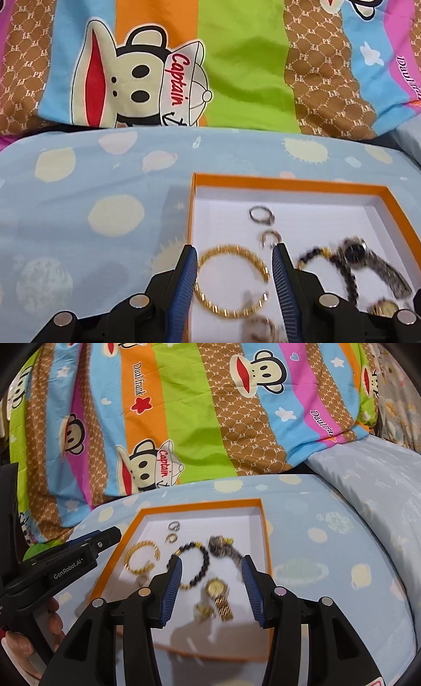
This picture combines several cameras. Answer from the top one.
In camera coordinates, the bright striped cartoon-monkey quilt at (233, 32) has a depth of 36.9 centimeters.
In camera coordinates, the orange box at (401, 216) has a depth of 20.9 centimeters.
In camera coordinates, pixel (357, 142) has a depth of 38.4 centimeters.
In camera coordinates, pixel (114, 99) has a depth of 35.0 centimeters.
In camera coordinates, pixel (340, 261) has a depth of 19.3 centimeters.
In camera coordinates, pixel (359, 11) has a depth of 41.5 centimeters.
